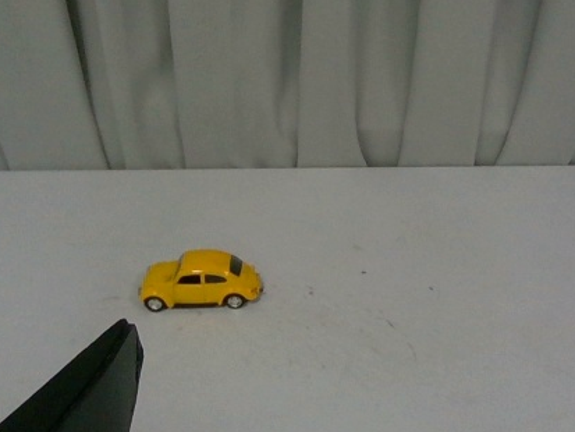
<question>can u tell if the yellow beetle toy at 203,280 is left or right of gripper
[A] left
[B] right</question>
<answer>[A] left</answer>
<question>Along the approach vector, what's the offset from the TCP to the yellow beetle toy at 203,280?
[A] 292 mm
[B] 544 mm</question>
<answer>[A] 292 mm</answer>
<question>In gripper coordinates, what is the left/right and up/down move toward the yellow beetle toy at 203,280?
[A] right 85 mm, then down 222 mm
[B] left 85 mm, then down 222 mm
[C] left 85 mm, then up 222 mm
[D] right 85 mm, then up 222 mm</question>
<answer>[B] left 85 mm, then down 222 mm</answer>
